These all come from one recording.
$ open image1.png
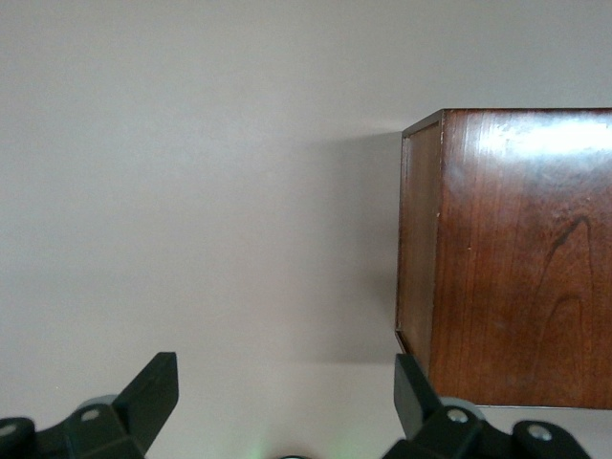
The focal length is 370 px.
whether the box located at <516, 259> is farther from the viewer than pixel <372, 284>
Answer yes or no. No.
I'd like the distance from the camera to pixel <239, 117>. About 60.9 cm.
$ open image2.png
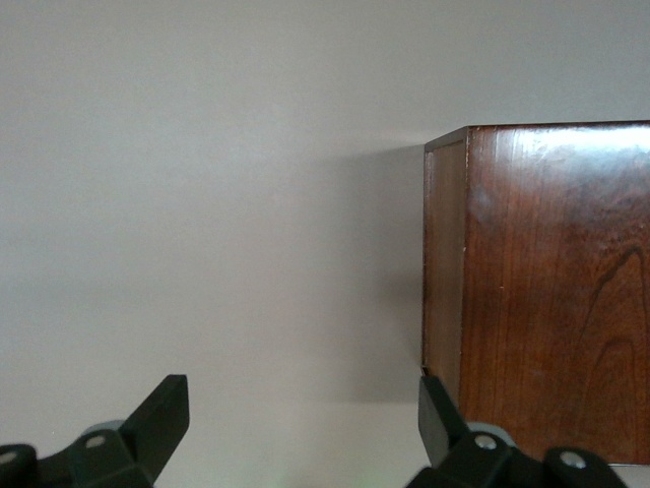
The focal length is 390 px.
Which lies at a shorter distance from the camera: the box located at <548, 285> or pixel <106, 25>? The box located at <548, 285>.
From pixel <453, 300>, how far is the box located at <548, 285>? About 9.1 cm.
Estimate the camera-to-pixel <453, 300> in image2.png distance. About 41.4 cm.
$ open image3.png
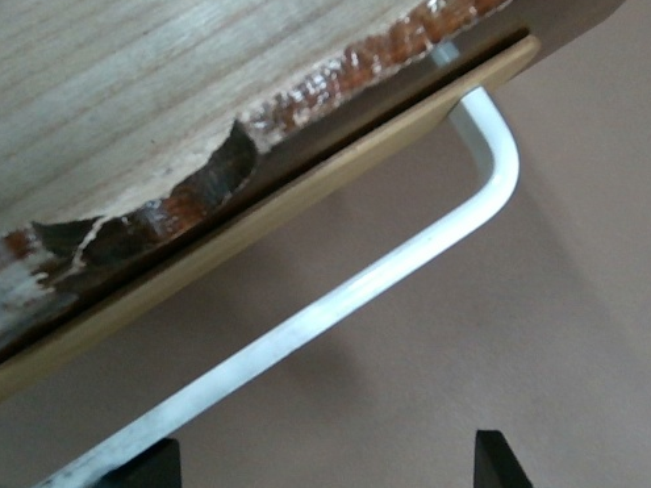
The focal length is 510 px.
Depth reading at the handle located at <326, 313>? About 12.8 cm.
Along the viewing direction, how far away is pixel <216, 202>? About 10.3 cm.
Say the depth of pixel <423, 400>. About 26.8 cm.
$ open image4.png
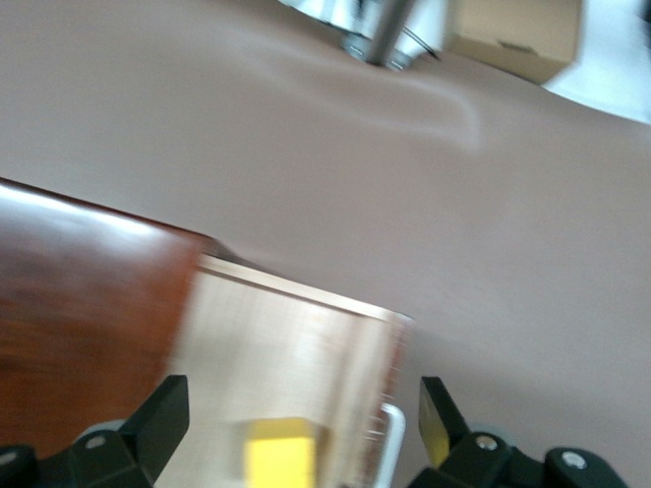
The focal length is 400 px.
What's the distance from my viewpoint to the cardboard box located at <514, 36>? About 52.2 cm.
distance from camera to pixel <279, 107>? About 51.0 cm.
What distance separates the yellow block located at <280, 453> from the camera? About 31.6 cm.
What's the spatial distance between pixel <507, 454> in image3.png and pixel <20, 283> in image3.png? About 11.8 cm.
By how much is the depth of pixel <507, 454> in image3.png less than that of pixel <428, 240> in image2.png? 43.4 cm.
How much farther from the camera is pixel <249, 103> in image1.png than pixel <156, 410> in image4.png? 48.0 cm.
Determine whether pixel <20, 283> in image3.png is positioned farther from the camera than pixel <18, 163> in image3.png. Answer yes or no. No.
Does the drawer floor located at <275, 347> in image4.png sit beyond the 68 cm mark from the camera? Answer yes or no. No.
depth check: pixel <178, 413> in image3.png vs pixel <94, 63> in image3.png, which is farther Pixel <94, 63> in image3.png.
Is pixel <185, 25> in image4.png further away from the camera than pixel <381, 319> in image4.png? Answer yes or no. Yes.
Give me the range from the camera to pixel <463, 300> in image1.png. About 42.0 cm.
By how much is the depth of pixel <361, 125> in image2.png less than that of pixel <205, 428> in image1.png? 13.4 cm.
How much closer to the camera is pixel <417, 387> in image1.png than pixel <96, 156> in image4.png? 35.2 cm.
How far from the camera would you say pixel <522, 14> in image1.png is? About 56.9 cm.
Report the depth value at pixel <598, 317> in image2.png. About 37.8 cm.
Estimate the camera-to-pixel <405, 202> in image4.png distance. About 51.8 cm.
